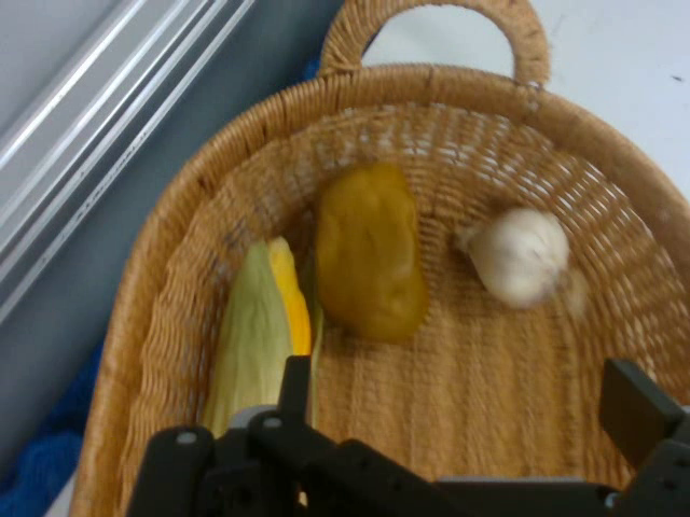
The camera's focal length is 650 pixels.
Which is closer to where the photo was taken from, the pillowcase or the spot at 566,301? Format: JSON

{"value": null}

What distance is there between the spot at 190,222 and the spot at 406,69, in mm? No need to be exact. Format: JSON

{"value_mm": 130}

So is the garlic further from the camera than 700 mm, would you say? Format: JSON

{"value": false}

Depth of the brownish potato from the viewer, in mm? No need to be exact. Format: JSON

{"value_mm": 304}

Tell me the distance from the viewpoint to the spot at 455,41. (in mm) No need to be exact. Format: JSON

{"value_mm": 425}

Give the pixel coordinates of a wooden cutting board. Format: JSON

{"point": null}

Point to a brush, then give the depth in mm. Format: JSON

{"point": null, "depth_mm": null}

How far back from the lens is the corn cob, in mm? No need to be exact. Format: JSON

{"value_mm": 287}

